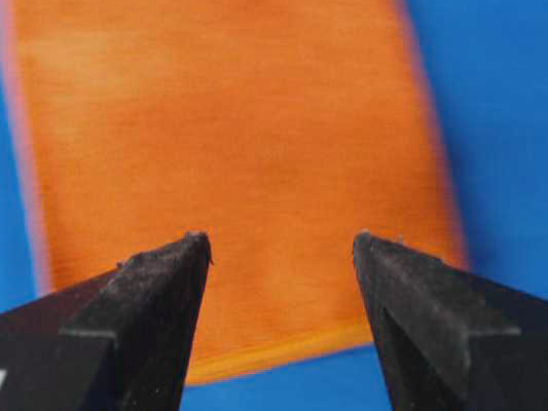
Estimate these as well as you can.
Prompt: At what distance from the camera does the spot at pixel x=333, y=39 appear (cm)? Number only.
Response: 24.3

Prompt: please estimate depth for the spot at pixel x=499, y=177
(Unit: cm) Number only.
Response: 24.0

Prompt: I want to know how far the spot at pixel x=207, y=303 is from the camera. (Unit: cm) Number only.
Response: 22.4

Prompt: By what amount is the spot at pixel x=447, y=39 deeper than the spot at pixel x=186, y=297 (cm)? Number only.
Response: 13.2

Prompt: Based on this photo, what's the distance between the spot at pixel x=333, y=39 and the spot at pixel x=219, y=63 (cm)? Number only.
Response: 4.3

Prompt: Could you estimate how far the spot at pixel x=219, y=63 is from the camera (cm)? Number only.
Response: 24.9

Prompt: Distance of the spot at pixel x=458, y=234 from the lens (cm)? Number only.
Response: 23.6

